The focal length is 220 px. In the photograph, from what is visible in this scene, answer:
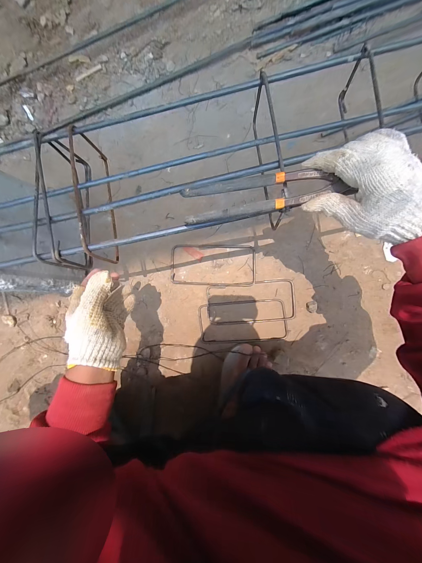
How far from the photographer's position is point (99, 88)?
0.54 m

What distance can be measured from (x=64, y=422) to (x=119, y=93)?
0.69 meters

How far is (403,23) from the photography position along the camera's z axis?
0.47 meters

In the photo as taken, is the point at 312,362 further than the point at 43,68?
No

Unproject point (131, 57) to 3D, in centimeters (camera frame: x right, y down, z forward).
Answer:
(-19.1, -53.7, 52.8)

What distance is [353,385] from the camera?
200 millimetres

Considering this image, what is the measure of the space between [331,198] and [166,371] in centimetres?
48.6

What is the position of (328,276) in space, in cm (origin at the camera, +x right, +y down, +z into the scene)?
(25.9, -1.0, 48.5)

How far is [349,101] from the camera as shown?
0.48 meters

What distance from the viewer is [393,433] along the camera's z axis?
0.482ft

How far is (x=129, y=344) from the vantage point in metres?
0.55

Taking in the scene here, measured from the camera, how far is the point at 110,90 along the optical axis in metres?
0.54

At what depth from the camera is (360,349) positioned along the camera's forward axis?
0.47 meters

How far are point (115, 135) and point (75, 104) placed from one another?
13.8cm

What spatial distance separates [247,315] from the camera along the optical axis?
50.8cm

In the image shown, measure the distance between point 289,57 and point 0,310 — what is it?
94.3 cm

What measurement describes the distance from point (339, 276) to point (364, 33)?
0.53 meters

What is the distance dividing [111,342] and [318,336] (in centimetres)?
41.3

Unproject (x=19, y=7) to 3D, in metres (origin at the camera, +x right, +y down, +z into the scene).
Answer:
(-0.465, -0.666, 0.535)

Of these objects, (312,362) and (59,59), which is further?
(59,59)
